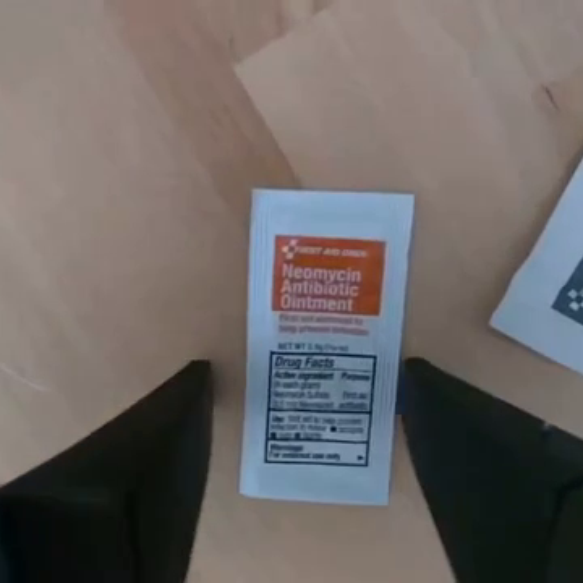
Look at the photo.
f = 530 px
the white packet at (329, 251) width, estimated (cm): 3
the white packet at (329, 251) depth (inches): 4
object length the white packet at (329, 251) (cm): 6
